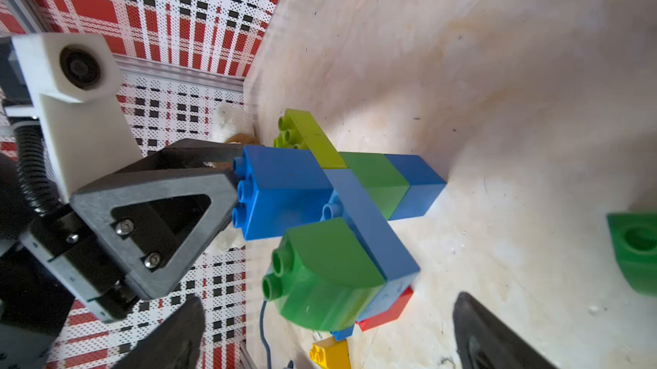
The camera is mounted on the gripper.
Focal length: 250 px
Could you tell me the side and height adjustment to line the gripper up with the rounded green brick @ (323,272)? left by 1 millimetre, up by 20 millimetres
